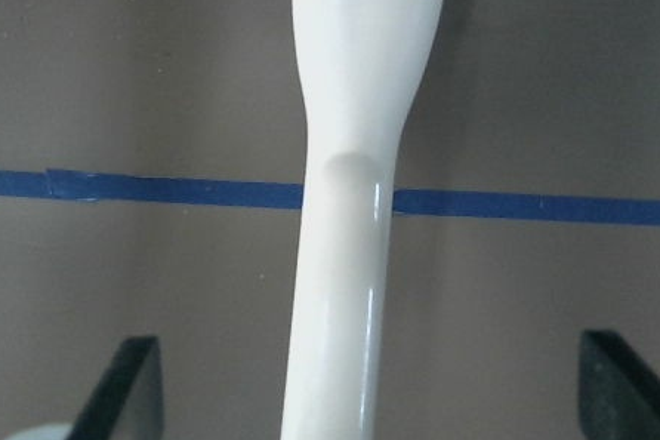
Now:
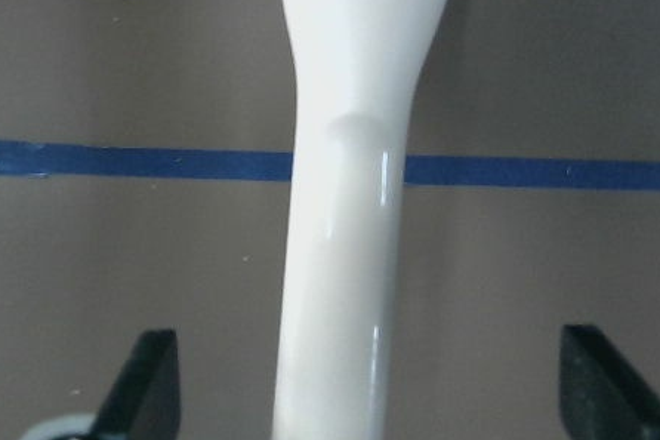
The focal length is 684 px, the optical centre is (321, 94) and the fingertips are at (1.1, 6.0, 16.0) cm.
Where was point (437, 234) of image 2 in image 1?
[427, 257]
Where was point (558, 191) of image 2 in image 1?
[533, 222]
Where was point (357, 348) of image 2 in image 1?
[353, 358]
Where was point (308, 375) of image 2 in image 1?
[311, 382]
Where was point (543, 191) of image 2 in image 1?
[520, 222]
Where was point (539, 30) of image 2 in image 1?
[514, 85]
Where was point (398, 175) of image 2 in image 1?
[388, 205]
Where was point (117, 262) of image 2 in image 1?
[152, 278]
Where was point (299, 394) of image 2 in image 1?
[304, 400]
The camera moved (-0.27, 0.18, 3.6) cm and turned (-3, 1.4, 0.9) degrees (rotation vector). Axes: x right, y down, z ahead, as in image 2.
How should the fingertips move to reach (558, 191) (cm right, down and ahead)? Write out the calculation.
Match in image 1: (533, 222)
Lens distortion: small
With the camera's turn undone = (533, 222) rotated by (3, -1.4, -0.9) degrees = (515, 181)
Parallax in x = 515 - 558 = -43 px
Pixels from centre = 515 - 321 = 194 px
Depth = (focal length · move right - pixels from centre · move ahead) / parallax = (684 · (-0.27) - 194 · 3.6) / (-43) = (-184.68 - 698.4) / (-43) = -883.08 / (-43) = 20.5 cm
Right of the camera = (x - centre x) · depth / focal length = (558 - 321) · 20.5 / 684 = 7.1 cm
Down from the camera = (y - centre y) · depth / focal length = (191 - 94) · 20.5 / 684 = 2.9 cm
Offset = (right, down, depth) - fingertips = (7.1, 2.9, 20.5) - (1.1, 6.0, 16.0) = (6.0, -3.1, 4.5) cm
Between the fingers? no
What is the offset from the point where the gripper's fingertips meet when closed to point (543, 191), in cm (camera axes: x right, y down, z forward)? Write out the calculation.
Match in image 1: (520, 222)
Lens distortion: small
With the camera's turn undone = (520, 222) rotated by (3, -1.4, -0.9) degrees = (502, 182)
Parallax in x = 502 - 543 = -41 px
Pixels from centre = 502 - 321 = 181 px
Depth = (focal length · move right - pixels from centre · move ahead) / parallax = (684 · (-0.27) - 181 · 3.6) / (-41) = (-184.68 - 651.6) / (-41) = -836.28 / (-41) = 20.4 cm
Right of the camera = (x - centre x) · depth / focal length = (543 - 321) · 20.4 / 684 = 6.6 cm
Down from the camera = (y - centre y) · depth / focal length = (191 - 94) · 20.4 / 684 = 2.9 cm
Offset = (right, down, depth) - fingertips = (6.6, 2.9, 20.4) - (1.1, 6.0, 16.0) = (5.5, -3.1, 4.4) cm
Between the fingers? no
